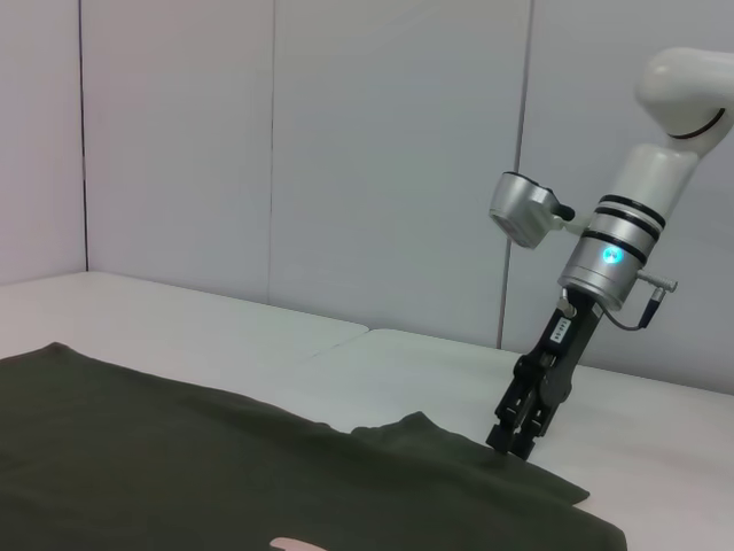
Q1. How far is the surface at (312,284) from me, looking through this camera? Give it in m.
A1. 1.049 m

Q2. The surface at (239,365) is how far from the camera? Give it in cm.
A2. 80.6 cm

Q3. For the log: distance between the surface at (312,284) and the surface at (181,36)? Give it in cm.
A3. 43.1 cm

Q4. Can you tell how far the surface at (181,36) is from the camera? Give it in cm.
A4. 108.0 cm

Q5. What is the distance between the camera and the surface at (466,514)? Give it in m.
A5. 0.499 m

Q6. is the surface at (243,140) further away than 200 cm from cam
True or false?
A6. false

